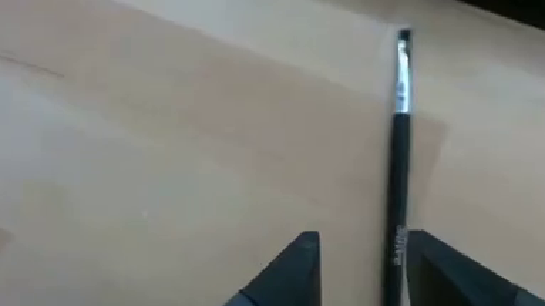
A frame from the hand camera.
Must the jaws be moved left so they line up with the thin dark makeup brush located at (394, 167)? No.
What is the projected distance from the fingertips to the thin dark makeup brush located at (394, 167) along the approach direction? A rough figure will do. Looks like 0.05 m.
